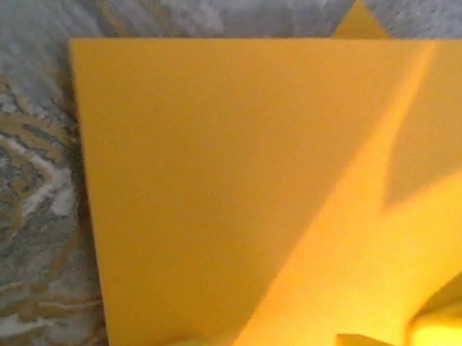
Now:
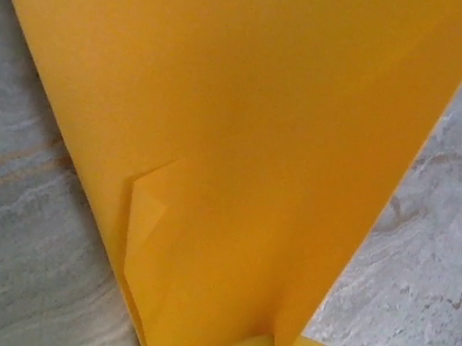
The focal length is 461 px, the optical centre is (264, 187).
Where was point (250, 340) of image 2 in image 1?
on the gripper
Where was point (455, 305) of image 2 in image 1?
out of view
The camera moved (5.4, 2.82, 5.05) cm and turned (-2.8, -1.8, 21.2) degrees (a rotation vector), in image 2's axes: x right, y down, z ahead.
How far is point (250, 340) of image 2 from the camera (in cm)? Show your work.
Match in image 1: it moves with the camera, so can't triangulate
Depth by eye ≈ 8.5 cm
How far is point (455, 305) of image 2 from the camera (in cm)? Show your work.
Match in image 1: out of view, so can't triangulate
Depth by eye ≈ 15.9 cm
